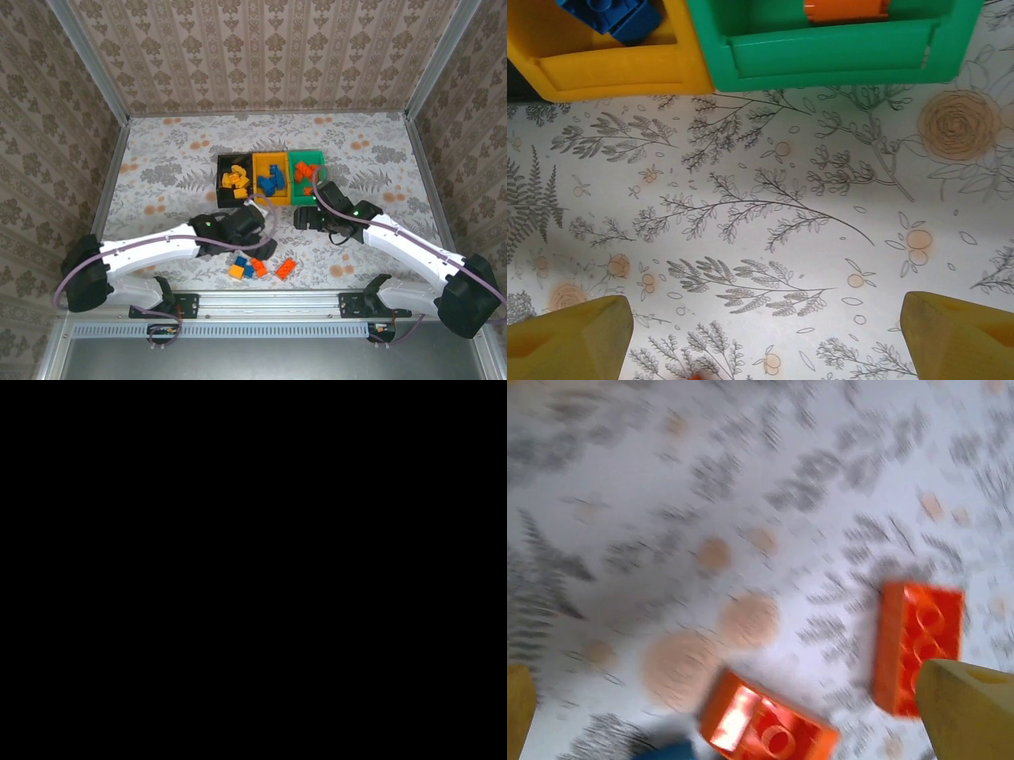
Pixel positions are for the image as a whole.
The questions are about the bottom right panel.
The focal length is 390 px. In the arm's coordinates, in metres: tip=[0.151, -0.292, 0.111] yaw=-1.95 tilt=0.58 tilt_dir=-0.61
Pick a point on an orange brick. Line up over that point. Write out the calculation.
Orange brick: at (917, 642)
Where the gripper would land: (693, 630)
Error right in the picture ≈ 0.106 m
Error up in the picture ≈ -0.006 m
Picture right, in the arm's axes = (cos(yaw), sin(yaw)) = (cos(-1.95), sin(-1.95)) = (-0.370, -0.929)
Picture up, in the arm's axes = (-sin(yaw), cos(yaw)) = (0.929, -0.370)
Move = error right × picture right + error up × picture up = 0.106 × (-0.370, -0.929) + (-0.006) × (0.929, -0.370) = (-0.045, -0.096) m
New position = tip + move = (0.151, -0.292) + (-0.045, -0.096) = (0.106, -0.388) m
Distance to move = √((-0.045)² + (-0.096)²) = 0.106 m
Lined up to begin with (within 0.02 m)? 0.106 ≥ 0.02, so no
